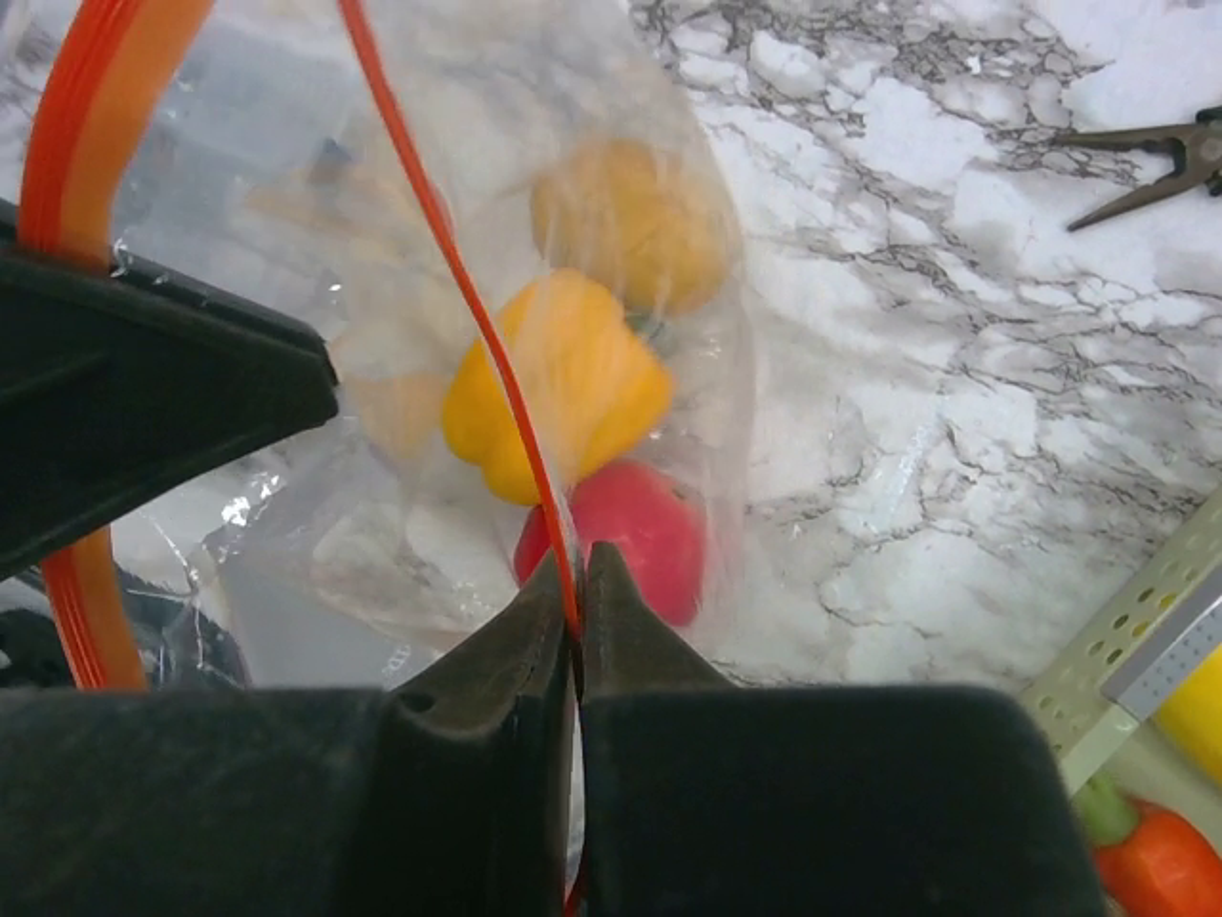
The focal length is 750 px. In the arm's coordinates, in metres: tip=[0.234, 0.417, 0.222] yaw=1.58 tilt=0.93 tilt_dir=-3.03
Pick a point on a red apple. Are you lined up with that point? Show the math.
Red apple: pixel (640, 535)
Going straight down, the gripper lands at: (647, 533)
Gap right in the image: about -0.002 m
Gap up in the image: about -0.001 m
Image right, in the arm's axes = (cos(yaw), sin(yaw)) = (cos(1.58), sin(1.58)) = (-0.009, 1.000)
Image up, in the arm's axes = (-sin(yaw), cos(yaw)) = (-1.000, -0.009)
Move = gap right * image right + gap up * image up = -0.002 * (-0.009, 1.000) + (-0.001) * (-1.000, -0.009) = (0.001, -0.002) m
Goal = tip + move = (0.234, 0.417) + (0.001, -0.002) = (0.235, 0.415) m
Distance to move = sqrt(0.001^2 + (-0.002)^2) = 0.002 m
Lined up (within 0.02 m)? 0.002 < 0.02, so yes
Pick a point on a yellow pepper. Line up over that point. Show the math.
Yellow pepper: pixel (554, 384)
Going straight down, the gripper lands at: (647, 533)
Gap right in the image: about -0.033 m
Gap up in the image: about 0.054 m
Image right, in the arm's axes = (cos(yaw), sin(yaw)) = (cos(1.58), sin(1.58)) = (-0.009, 1.000)
Image up, in the arm's axes = (-sin(yaw), cos(yaw)) = (-1.000, -0.009)
Move = gap right * image right + gap up * image up = -0.033 * (-0.009, 1.000) + 0.054 * (-1.000, -0.009) = (-0.054, -0.033) m
Goal = tip + move = (0.234, 0.417) + (-0.054, -0.033) = (0.180, 0.384) m
Distance to move = sqrt((-0.054)^2 + (-0.033)^2) = 0.063 m
Already lined up (within 0.02 m)? 0.063 >= 0.02, so no
